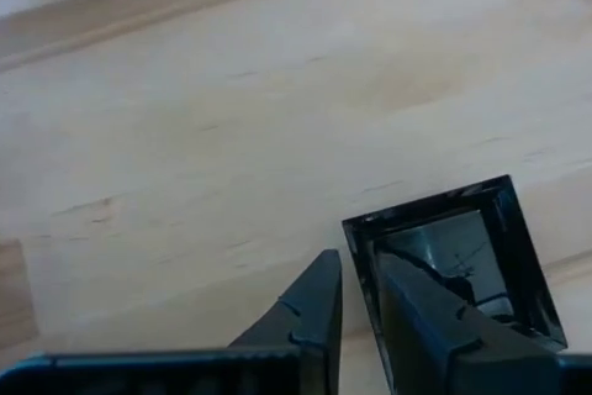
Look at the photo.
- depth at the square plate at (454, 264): 0.14 m.
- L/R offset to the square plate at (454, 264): Right 0.04 m.
